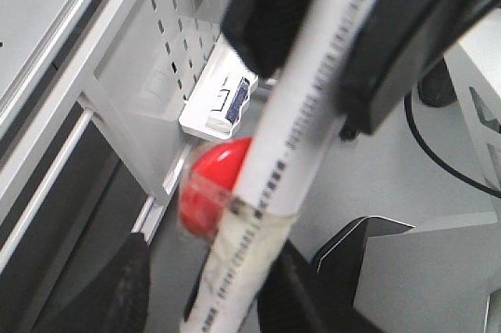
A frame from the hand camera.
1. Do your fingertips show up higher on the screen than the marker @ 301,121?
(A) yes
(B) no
B
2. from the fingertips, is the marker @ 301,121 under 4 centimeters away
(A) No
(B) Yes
A
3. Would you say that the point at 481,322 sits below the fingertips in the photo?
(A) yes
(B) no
A
